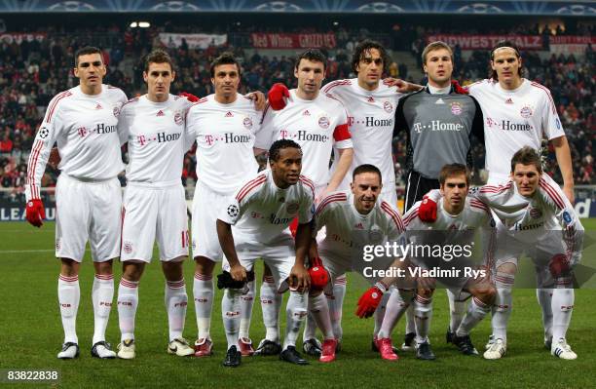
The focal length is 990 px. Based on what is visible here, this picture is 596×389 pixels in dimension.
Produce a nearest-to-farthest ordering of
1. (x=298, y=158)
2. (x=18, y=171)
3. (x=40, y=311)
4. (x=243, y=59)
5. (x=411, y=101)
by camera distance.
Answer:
(x=298, y=158)
(x=411, y=101)
(x=40, y=311)
(x=18, y=171)
(x=243, y=59)

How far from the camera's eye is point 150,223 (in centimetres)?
805

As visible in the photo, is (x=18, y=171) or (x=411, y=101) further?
(x=18, y=171)

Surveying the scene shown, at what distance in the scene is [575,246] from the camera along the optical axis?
799cm

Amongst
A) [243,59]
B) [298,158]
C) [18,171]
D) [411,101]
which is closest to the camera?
[298,158]

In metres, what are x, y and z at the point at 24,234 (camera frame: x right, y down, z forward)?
(-6.34, 0.93, 22.91)

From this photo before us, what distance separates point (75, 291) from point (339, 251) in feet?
7.17

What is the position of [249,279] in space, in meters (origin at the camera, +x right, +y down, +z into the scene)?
(-0.39, 0.68, 7.92)

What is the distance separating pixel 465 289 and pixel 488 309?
0.82 feet

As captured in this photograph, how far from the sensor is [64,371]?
7176 millimetres

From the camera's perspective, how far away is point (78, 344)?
8.34 m

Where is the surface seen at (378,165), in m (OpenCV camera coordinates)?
(0.70, -0.26, 8.62)

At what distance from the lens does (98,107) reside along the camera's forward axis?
8086 millimetres

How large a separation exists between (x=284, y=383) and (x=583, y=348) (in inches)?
113

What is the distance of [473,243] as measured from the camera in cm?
805

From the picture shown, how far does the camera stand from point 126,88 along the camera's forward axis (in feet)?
118

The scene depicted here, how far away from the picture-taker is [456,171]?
7.62 metres

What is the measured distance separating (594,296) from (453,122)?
4909mm

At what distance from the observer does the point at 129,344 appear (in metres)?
7.90

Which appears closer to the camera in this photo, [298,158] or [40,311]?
[298,158]

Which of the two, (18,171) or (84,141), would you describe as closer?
(84,141)

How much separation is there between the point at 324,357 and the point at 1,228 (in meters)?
18.5

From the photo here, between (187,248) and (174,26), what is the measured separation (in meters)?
33.6
